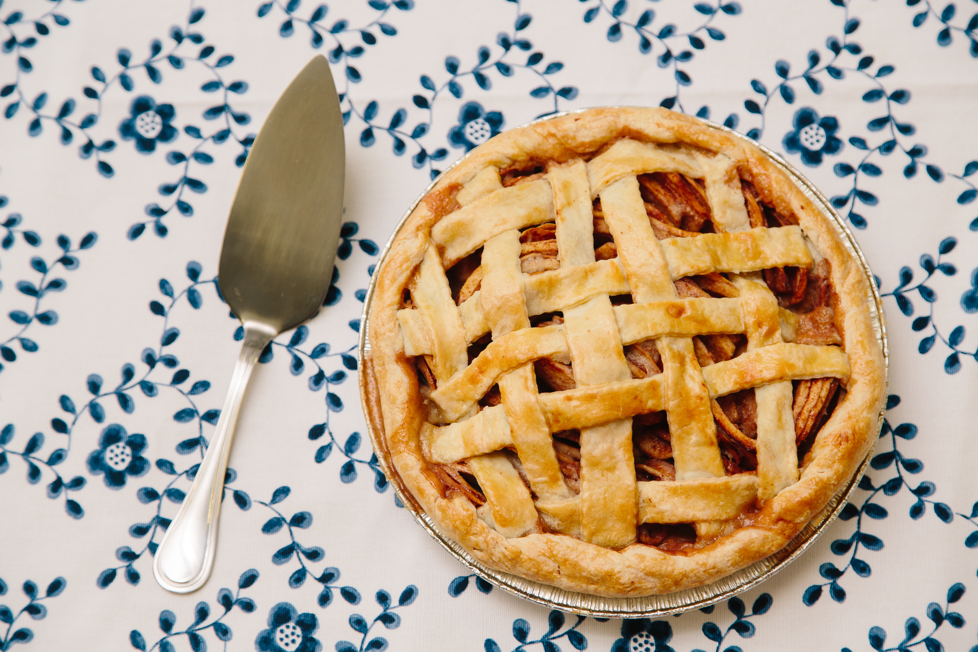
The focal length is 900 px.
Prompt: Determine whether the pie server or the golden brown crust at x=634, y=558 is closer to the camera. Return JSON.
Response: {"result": "golden brown crust"}

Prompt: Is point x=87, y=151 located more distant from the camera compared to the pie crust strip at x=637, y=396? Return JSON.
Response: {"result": true}

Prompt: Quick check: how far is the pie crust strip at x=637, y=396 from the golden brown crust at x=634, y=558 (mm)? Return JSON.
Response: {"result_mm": 71}

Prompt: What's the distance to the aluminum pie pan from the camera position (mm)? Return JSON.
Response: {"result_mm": 413}

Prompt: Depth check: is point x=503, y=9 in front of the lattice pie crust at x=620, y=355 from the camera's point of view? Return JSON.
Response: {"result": false}

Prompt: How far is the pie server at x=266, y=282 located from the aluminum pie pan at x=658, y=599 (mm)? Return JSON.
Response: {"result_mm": 249}

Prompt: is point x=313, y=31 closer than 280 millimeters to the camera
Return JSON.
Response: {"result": false}

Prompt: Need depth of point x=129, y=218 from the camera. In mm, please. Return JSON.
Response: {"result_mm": 499}

